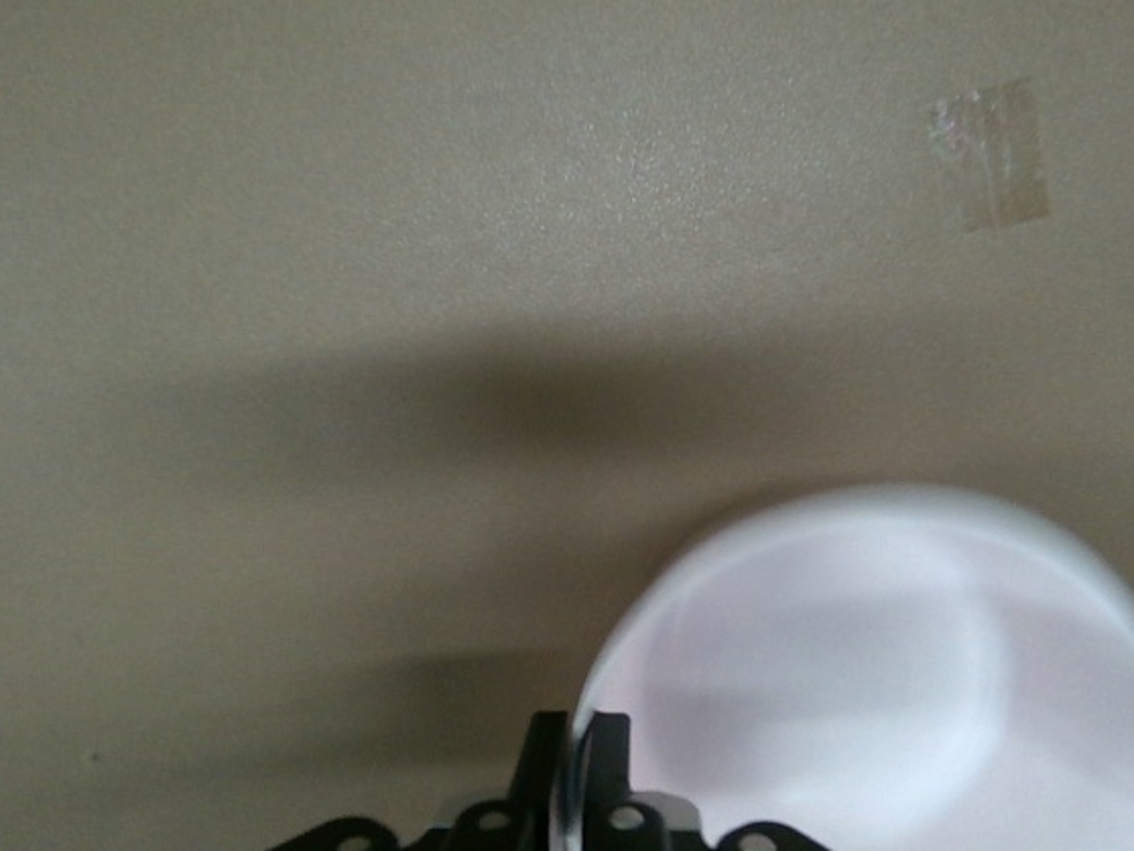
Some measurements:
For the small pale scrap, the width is 2.2 centimetres.
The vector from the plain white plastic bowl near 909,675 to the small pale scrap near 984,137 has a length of 12.2 centimetres.
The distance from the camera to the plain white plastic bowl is 18.5 centimetres.
